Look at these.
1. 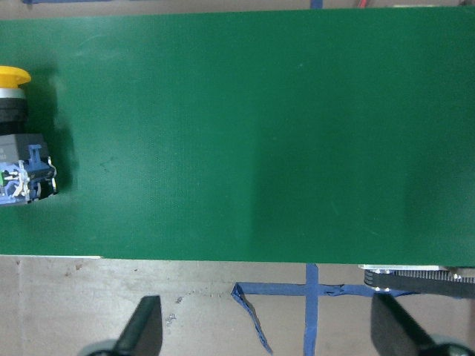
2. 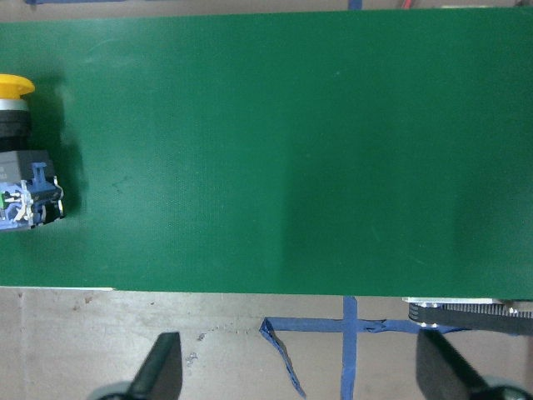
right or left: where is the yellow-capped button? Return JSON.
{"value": "left"}
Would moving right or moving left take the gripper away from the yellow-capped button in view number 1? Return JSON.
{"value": "right"}
